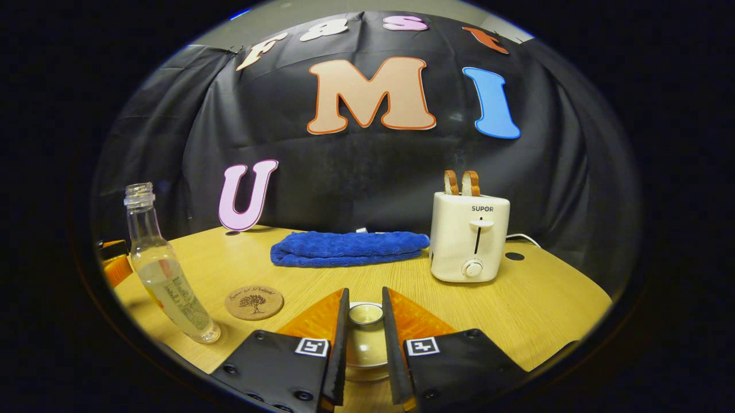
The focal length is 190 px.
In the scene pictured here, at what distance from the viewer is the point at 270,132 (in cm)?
53.4

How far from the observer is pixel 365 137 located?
49.5cm

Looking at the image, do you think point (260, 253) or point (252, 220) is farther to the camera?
point (252, 220)

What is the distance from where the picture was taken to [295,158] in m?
0.552

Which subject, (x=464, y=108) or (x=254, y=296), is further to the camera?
(x=464, y=108)

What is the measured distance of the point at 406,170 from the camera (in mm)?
511

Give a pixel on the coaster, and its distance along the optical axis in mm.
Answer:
[255,302], 198 mm

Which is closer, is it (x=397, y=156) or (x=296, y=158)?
(x=397, y=156)

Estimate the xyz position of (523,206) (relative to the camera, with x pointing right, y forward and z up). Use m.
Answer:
(0.472, 0.416, 0.015)

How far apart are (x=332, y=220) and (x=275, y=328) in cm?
47.2

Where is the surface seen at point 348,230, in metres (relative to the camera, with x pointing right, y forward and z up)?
(-0.069, 0.618, -0.074)

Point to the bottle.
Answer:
[166,275]

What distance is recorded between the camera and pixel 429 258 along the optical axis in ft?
1.232

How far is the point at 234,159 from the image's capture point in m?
0.588

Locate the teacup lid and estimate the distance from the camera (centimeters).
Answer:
(366,314), 11.4 centimeters

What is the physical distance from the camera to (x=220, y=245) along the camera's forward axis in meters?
0.411

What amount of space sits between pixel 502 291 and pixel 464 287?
7.5 cm

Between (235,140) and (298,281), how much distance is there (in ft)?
2.282

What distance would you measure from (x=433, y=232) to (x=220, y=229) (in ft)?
2.549

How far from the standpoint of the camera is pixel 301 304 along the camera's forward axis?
22.1 centimetres
